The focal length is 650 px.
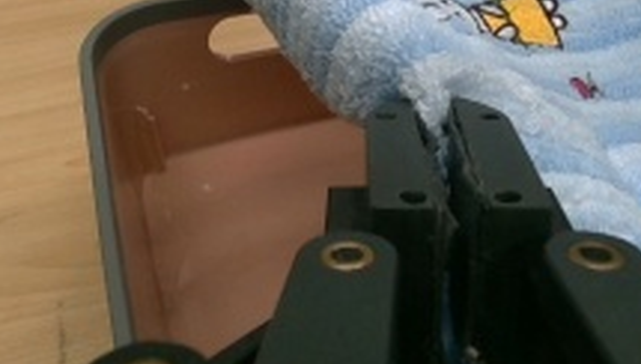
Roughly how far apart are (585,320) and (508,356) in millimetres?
24

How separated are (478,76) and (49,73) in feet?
1.052

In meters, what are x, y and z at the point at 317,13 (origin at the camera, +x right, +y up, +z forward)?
(-0.001, 0.034, 0.128)

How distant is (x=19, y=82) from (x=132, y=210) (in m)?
0.161

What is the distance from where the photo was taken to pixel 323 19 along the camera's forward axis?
0.128 meters

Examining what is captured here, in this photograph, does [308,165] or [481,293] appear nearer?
[481,293]

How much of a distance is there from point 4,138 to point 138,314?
0.189 m

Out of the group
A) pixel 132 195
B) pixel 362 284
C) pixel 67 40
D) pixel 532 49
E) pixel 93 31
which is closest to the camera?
pixel 362 284

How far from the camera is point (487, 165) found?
8.6 centimetres

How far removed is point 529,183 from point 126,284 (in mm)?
140

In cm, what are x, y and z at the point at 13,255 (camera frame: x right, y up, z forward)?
(-13.4, -3.1, 29.7)

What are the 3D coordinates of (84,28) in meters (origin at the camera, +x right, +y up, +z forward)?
(-0.149, 0.098, 0.412)

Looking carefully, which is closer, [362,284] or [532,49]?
[362,284]

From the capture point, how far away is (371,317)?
0.063 metres

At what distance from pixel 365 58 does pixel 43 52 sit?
32.9 cm

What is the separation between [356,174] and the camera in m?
0.331

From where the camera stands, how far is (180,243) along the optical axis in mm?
301

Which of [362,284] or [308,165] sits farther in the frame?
[308,165]

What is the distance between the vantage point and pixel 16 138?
34.5cm

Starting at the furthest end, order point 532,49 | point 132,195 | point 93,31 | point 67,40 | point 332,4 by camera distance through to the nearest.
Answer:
point 67,40 > point 132,195 > point 93,31 > point 532,49 > point 332,4

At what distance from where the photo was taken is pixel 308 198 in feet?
1.052

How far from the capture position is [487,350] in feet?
0.272

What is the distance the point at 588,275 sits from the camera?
0.066 metres
